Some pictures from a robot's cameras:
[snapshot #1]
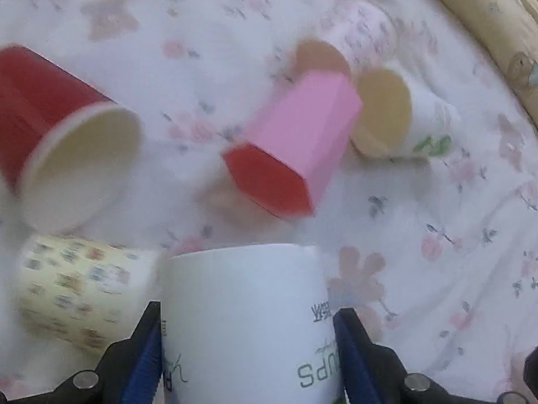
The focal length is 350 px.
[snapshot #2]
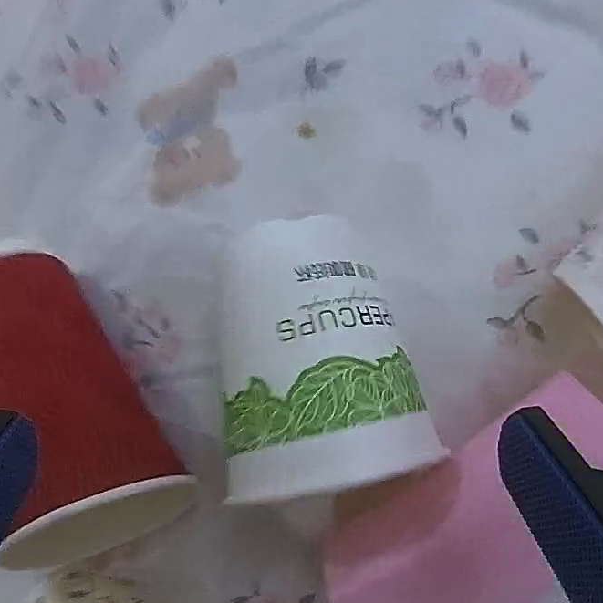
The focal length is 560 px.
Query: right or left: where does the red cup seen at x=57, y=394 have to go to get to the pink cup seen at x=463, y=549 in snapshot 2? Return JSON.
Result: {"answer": "right"}
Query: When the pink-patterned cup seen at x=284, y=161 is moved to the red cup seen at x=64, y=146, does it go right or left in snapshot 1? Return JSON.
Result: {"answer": "left"}
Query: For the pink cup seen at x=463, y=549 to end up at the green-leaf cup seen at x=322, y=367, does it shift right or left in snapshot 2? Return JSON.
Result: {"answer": "left"}
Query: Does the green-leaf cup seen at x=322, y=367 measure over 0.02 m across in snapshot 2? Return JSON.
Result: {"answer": true}
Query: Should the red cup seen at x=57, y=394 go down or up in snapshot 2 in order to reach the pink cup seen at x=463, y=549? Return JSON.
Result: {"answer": "down"}
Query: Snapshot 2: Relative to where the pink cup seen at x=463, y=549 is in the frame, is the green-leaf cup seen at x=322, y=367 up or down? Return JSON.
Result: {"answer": "up"}
